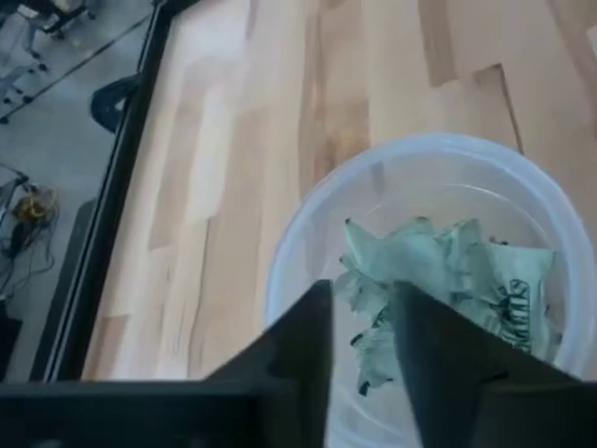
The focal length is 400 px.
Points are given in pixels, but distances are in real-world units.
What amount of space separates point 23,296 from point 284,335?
2.839 m

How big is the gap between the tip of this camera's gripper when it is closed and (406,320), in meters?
0.020

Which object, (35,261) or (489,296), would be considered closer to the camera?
(489,296)

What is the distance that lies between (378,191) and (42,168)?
343.4 cm

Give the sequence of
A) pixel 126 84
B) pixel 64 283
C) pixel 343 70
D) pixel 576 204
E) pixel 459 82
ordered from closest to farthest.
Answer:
1. pixel 576 204
2. pixel 459 82
3. pixel 343 70
4. pixel 126 84
5. pixel 64 283

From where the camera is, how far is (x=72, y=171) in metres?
2.712

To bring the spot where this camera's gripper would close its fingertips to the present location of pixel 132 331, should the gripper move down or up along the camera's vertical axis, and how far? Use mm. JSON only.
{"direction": "down", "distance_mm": 66}

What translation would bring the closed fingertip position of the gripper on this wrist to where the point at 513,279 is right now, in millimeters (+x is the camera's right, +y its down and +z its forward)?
(53, -2, 20)

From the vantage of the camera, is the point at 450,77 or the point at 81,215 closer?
the point at 450,77

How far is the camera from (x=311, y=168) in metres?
0.286

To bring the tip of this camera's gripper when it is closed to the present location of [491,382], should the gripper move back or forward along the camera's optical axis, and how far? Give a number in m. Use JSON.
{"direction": "back", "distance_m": 0.053}

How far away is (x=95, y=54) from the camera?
11.000 ft

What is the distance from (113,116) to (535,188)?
0.476 meters

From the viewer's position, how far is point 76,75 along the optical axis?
339.7 centimetres

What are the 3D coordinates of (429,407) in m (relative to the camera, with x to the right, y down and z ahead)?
(0.026, 0.036, 0.077)

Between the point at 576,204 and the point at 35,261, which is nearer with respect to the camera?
the point at 576,204

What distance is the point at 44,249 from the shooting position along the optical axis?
2.490m

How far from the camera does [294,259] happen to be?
16.1 cm

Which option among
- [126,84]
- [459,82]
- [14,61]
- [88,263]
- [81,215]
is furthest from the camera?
[14,61]

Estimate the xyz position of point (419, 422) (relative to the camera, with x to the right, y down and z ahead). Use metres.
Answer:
(0.026, 0.042, 0.083)

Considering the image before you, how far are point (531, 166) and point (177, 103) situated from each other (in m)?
0.392

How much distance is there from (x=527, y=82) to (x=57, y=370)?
0.401 metres

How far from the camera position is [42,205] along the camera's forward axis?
2.693 m

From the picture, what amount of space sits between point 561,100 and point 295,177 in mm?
170

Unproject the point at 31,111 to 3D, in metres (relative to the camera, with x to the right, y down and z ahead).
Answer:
(-2.326, -0.985, 3.679)

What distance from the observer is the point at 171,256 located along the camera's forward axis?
0.340m

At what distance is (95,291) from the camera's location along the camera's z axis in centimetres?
37.5
